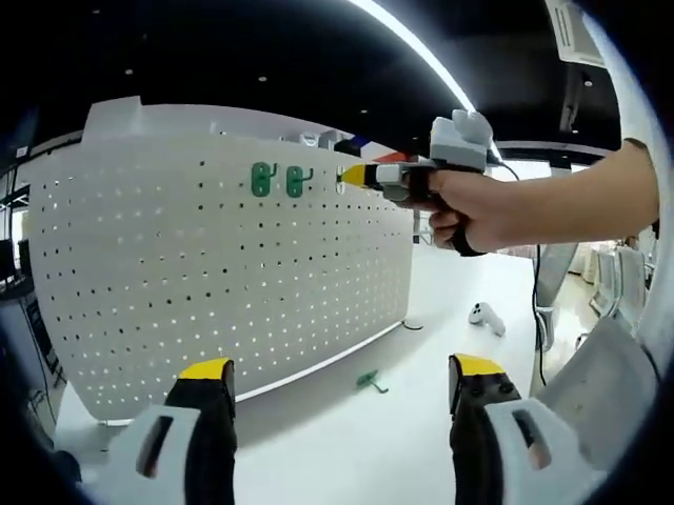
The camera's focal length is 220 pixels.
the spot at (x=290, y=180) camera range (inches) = 11
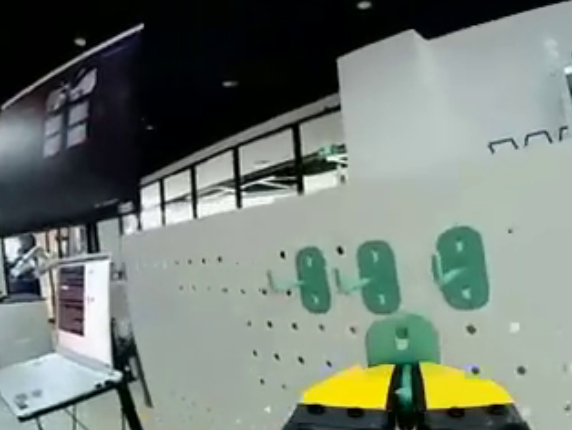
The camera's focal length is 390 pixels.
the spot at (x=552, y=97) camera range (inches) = 78
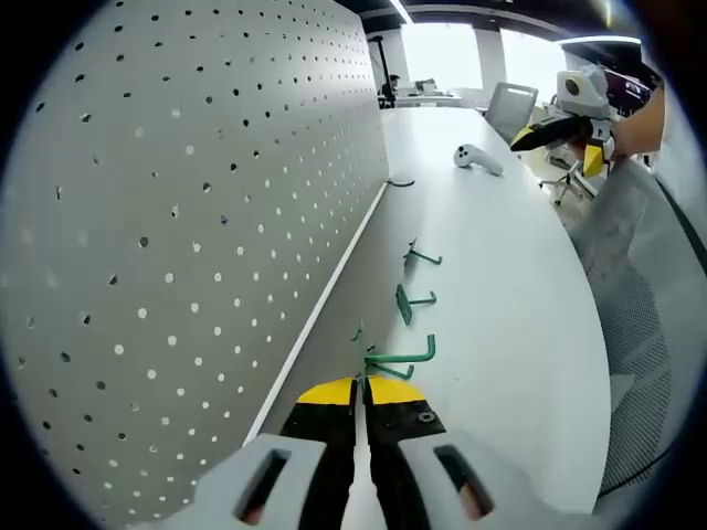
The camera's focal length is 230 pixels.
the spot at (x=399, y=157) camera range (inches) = 23
